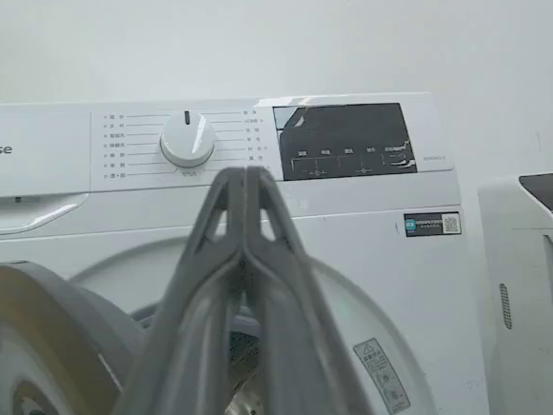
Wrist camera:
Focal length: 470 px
Input: Judging from the image, how far is the spot at pixel [321, 236] from the spot at pixel [423, 215]? (in cm)
Output: 11.6
Input: Judging from the image, how far is the spot at pixel [468, 364] from the spot at pixel [551, 56]? (in cm)
Output: 86.0
Input: Judging from the image, how far is the spot at pixel [466, 26] from the spot at pixel [211, 9]? (in cm)
Output: 57.0
Input: depth from camera for the spot at pixel [423, 215]
(in cm)
Output: 51.5
Input: Need depth of the spot at pixel [144, 232] from the camera. (in cm)
Output: 45.6
Input: I'd like the distance from the camera to the spot at pixel [468, 364]. (in cm)
Output: 51.4
Input: How far off is the spot at pixel [466, 26] from whoever took this picture? (in cm)
Output: 102.4
Input: I'm trying to tell which is farther from the camera, the spot at pixel [321, 236] or the spot at pixel [211, 9].
Output: spot at pixel [211, 9]
